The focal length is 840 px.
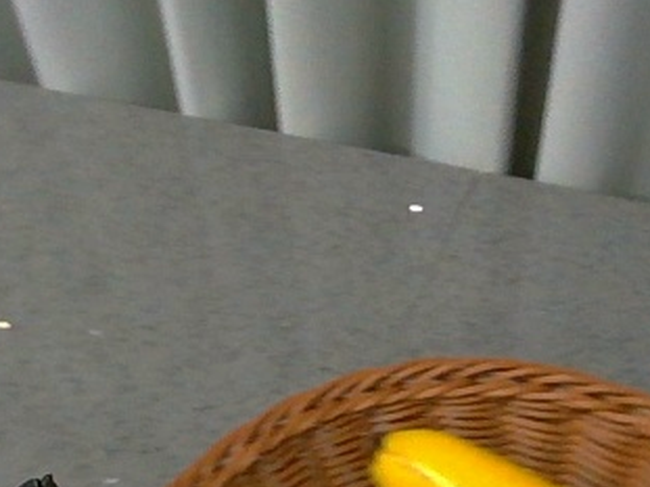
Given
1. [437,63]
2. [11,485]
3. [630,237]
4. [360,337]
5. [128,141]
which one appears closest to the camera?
[11,485]

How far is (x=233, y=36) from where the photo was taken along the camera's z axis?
55.9 cm

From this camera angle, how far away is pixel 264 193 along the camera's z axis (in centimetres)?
52.3

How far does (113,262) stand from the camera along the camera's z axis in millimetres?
480

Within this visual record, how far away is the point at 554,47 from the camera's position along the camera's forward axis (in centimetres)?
45.9

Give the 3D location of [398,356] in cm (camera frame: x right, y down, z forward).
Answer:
(3.6, 5.6, 41.1)

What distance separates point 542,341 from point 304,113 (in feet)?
0.762

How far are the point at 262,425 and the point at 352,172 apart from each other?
25.7 centimetres

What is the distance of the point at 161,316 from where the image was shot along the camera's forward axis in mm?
443

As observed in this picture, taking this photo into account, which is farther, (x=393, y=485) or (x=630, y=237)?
(x=630, y=237)

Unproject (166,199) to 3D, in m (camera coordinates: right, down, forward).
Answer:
(-0.100, -0.027, 0.524)

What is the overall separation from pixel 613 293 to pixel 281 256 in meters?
0.181

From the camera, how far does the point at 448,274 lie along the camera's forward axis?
45.5 centimetres

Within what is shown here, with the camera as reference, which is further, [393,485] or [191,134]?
[191,134]

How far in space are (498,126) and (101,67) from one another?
0.962ft

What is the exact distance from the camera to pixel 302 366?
1.346 ft

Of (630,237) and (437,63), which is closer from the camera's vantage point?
(630,237)

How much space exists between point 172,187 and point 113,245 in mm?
62

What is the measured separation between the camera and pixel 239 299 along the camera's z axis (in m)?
0.451

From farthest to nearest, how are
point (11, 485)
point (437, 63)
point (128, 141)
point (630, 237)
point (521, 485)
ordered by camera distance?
1. point (128, 141)
2. point (437, 63)
3. point (630, 237)
4. point (11, 485)
5. point (521, 485)

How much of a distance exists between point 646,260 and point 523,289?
0.072 metres

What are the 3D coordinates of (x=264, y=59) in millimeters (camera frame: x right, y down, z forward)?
(-42, -124, 577)

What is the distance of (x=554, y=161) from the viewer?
1.640ft
